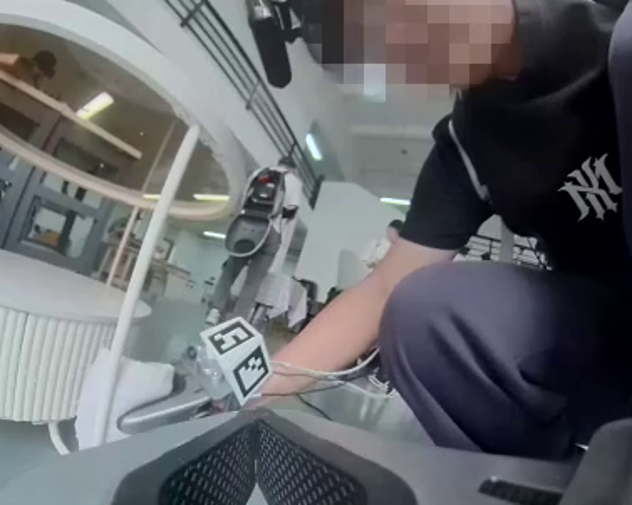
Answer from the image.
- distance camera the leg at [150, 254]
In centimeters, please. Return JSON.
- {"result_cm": 19.4}
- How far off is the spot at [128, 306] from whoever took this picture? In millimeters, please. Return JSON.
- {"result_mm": 174}
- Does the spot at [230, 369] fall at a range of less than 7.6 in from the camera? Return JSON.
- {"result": false}
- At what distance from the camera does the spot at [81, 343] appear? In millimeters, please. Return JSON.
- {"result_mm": 186}
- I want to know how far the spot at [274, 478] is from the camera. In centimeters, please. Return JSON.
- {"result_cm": 7.5}
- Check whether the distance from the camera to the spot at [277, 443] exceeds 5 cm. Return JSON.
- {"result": true}
